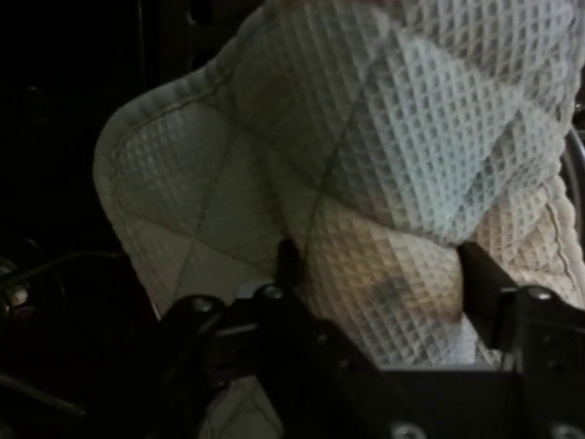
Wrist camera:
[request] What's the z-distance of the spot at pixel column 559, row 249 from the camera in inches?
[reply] 6.7 in
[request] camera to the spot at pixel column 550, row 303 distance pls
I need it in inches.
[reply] 4.7 in
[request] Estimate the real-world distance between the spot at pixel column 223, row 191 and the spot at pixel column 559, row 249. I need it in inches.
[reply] 5.1 in
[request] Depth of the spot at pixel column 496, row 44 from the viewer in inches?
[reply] 5.3 in
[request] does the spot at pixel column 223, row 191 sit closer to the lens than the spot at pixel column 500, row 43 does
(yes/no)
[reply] No
